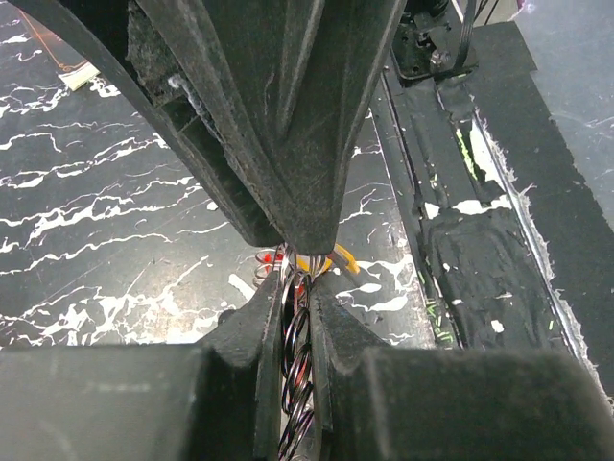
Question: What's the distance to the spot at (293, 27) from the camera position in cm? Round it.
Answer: 9cm.

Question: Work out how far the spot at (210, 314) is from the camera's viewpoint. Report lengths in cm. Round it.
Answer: 29cm.

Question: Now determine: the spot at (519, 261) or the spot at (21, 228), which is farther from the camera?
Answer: The spot at (21, 228).

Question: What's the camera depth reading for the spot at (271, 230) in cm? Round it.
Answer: 12cm.

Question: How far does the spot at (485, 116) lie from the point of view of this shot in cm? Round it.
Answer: 31cm.

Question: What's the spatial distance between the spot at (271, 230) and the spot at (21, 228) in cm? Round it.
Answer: 34cm.

